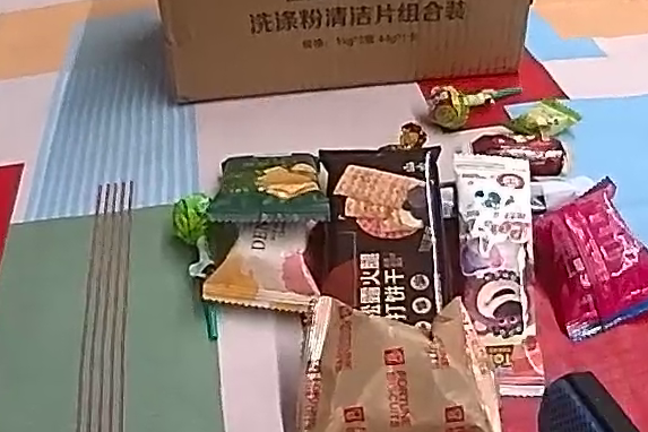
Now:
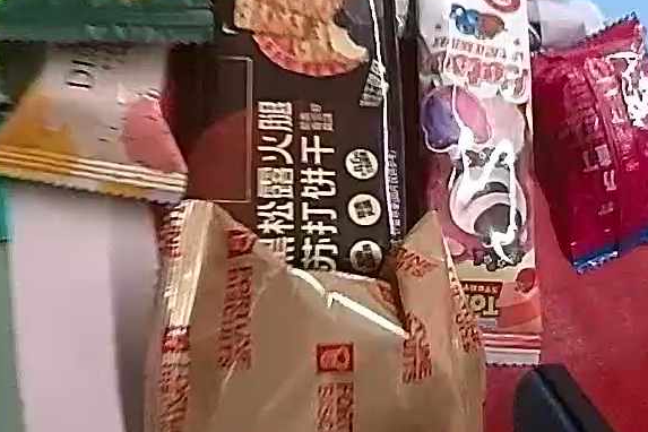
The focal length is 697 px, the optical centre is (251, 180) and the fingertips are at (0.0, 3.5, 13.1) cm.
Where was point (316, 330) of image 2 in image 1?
[385, 345]
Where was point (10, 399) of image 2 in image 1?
[217, 417]
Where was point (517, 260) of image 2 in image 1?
[522, 331]
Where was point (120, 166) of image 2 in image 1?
[282, 293]
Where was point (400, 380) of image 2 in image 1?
[432, 367]
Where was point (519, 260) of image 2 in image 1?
[523, 331]
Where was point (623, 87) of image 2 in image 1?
[596, 226]
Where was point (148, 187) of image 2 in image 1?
[298, 304]
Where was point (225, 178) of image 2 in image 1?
[341, 294]
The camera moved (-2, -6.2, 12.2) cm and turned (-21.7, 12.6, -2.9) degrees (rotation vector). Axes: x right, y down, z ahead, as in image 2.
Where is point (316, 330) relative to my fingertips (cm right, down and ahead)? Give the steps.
Match in image 1: (385, 345)
Lens distortion: small
Corrected for the turn = (385, 345) rotated by (21.7, -12.6, 2.9) degrees = (226, 78)
Shift in y = 78 − 330 = -252 px
Pixels from centre = 78 − 180 = -102 px
Depth = (focal length × move down − pixels from centre × move ahead) ÷ shift = (697 × (-6.2) − (-102) × 12.2) ÷ (-252) = (-4321.4 − (-1244.4)) ÷ (-252) = -3077 ÷ (-252) = 12.2 cm
Right of the camera = (x − centre x) × depth ÷ focal length = (316 − 251) × 12.2 ÷ 697 = 1.1 cm
Down from the camera = (y − centre y) × depth ÷ focal length = (330 − 180) × 12.2 ÷ 697 = 2.6 cm
From the fingertips = (right, down, depth) − fingertips = (1.1, 2.6, 12.2) − (0.0, 3.5, 13.1) = (1.1, -0.9, -0.9) cm
Between the fingers? yes
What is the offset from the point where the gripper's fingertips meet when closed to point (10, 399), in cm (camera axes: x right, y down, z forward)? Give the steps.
Match in image 1: (217, 417)
Lens distortion: significant, but it mostly cancels in the depth
Corrected for the turn = (217, 417) rotated by (21.7, -12.6, 2.9) degrees = (58, 141)
Shift in y = 141 − 399 = -258 px
Pixels from centre = 141 − 180 = -39 px
Depth = (focal length × move down − pixels from centre × move ahead) ÷ shift = (697 × (-6.2) − (-39) × 12.2) ÷ (-258) = (-4321.4 − (-475.8)) ÷ (-258) = -3845.6 ÷ (-258) = 14.9 cm
Right of the camera ≈ -5.6 cm
Down from the camera ≈ 5.1 cm
From the fingertips = (right, down, depth) − fingertips = (-5.6, 5.1, 14.9) − (0.0, 3.5, 13.1) = (-5.6, 1.6, 1.8) cm
Between the fingers? no
